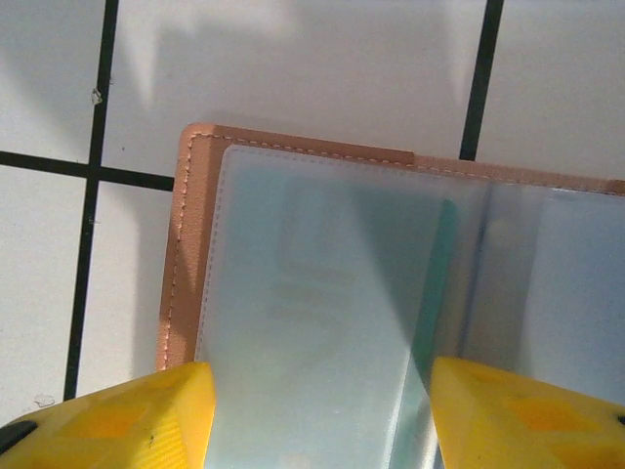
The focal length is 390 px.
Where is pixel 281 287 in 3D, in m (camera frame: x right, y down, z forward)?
(-0.007, 0.012, 0.092)

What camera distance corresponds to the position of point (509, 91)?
93 mm

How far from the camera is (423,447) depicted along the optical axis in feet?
0.31

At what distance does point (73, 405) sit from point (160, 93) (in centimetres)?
7.8

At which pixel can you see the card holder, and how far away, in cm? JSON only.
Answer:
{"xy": [182, 254], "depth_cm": 9.9}

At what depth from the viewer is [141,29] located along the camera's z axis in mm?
104

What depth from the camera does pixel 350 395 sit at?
0.09 metres

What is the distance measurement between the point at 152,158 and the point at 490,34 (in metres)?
0.09

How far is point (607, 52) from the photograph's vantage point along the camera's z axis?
0.292ft

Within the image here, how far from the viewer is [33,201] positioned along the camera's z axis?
0.366ft

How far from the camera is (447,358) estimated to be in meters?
0.09

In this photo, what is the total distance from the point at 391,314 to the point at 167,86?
3.29 inches

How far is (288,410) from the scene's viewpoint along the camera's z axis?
0.311 feet

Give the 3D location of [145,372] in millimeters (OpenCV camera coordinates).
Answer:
(-48, 39, 110)

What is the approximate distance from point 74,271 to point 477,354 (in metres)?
0.11
